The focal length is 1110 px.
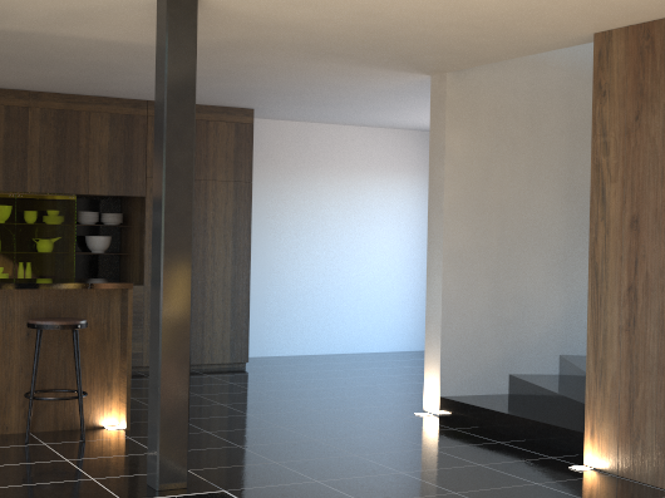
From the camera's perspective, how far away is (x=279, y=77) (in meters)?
9.18

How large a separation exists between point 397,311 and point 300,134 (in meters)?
2.46

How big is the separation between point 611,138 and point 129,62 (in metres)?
3.82

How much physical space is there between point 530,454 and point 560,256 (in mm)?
2199

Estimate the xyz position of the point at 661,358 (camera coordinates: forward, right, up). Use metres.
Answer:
(6.30, 1.88, -0.62)

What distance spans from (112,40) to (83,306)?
6.10 ft

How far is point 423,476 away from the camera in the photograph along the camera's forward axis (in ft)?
21.4

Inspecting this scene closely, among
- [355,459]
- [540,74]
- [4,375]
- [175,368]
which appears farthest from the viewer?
[540,74]

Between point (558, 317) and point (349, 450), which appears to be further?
point (558, 317)

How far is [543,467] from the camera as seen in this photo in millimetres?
6841

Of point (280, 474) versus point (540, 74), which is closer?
point (280, 474)

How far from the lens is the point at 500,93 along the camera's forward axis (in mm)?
8844

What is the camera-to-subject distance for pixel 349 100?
1069cm

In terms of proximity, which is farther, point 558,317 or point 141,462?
point 558,317

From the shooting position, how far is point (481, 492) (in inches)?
242

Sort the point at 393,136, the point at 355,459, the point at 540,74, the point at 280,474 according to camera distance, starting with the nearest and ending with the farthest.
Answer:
the point at 280,474
the point at 355,459
the point at 540,74
the point at 393,136

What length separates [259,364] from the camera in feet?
39.1

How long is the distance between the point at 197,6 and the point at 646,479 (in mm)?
3705

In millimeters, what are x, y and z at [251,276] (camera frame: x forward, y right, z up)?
(12572, -910, -311)

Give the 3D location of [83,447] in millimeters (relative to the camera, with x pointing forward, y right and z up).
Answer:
(7242, -1605, -1279)

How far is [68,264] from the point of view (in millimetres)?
11133

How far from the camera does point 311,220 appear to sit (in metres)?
12.9

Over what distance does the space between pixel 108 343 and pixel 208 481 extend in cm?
198
